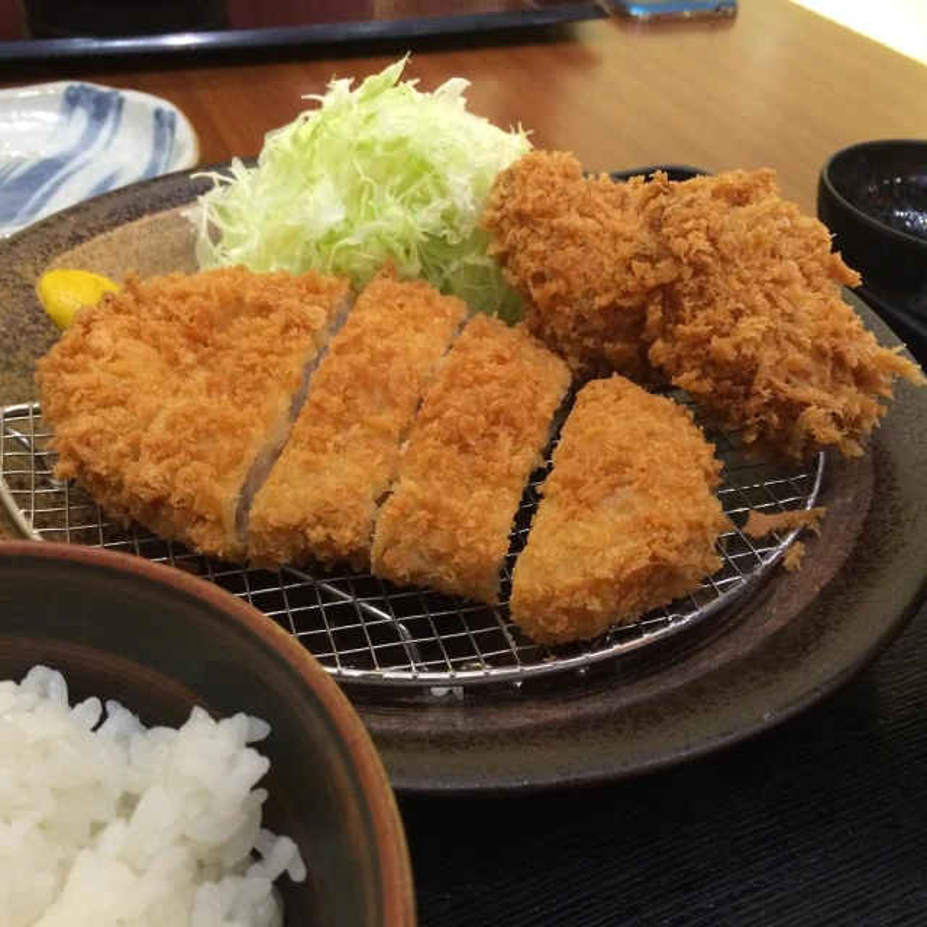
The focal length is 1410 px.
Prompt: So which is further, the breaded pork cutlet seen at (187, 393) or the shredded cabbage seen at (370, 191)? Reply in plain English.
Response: Measured from the camera, the farther of the breaded pork cutlet seen at (187, 393) and the shredded cabbage seen at (370, 191) is the shredded cabbage.

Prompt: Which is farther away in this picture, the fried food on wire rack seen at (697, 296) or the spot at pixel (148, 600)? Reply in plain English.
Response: Out of the fried food on wire rack seen at (697, 296) and the spot at pixel (148, 600), the one further from the camera is the fried food on wire rack seen at (697, 296).

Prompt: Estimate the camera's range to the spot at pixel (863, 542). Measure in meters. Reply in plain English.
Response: The spot at pixel (863, 542) lies at roughly 0.346 meters from the camera.

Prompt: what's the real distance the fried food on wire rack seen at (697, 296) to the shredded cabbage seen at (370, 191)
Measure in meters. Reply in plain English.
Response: Measured point to point, the fried food on wire rack seen at (697, 296) and the shredded cabbage seen at (370, 191) are 0.112 meters apart.

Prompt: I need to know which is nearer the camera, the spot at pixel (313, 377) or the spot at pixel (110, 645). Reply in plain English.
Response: Between the spot at pixel (313, 377) and the spot at pixel (110, 645), the one more in the foreground is the spot at pixel (110, 645).

